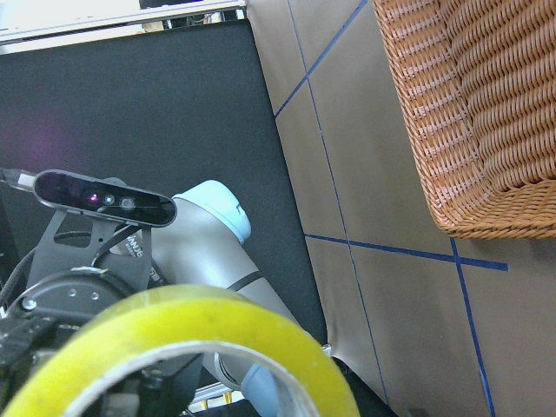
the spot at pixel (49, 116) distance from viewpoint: 1216 mm
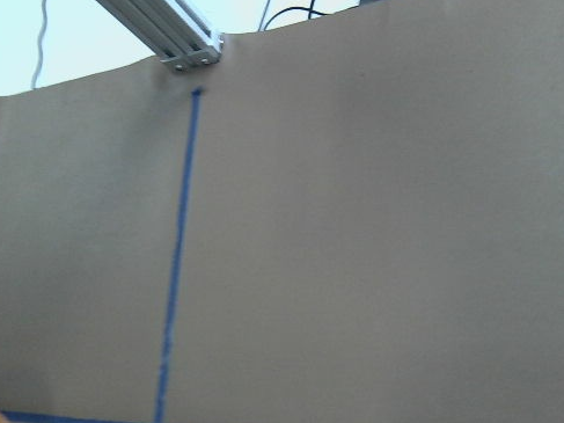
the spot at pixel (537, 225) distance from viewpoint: 396 mm
